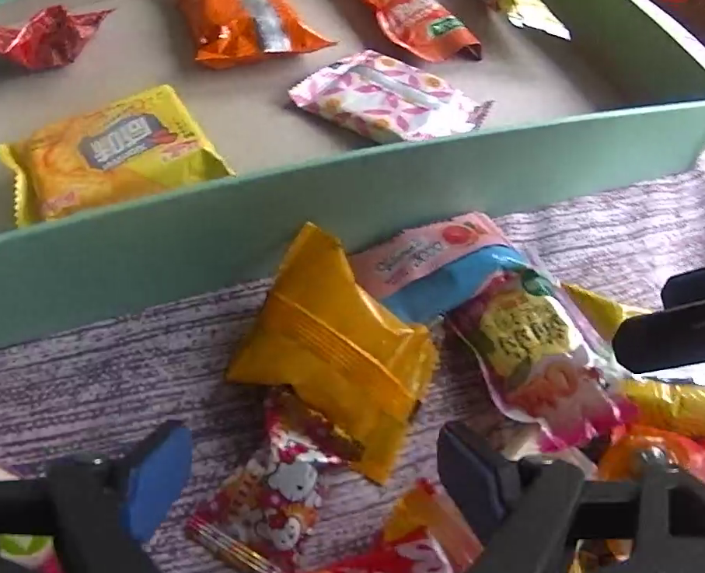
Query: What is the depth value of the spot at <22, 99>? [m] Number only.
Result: 0.249
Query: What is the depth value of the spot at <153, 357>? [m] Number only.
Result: 0.191
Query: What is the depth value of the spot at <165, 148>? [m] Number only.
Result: 0.214
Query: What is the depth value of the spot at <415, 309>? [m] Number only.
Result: 0.206
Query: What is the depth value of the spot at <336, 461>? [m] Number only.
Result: 0.173
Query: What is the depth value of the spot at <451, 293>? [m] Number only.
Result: 0.207
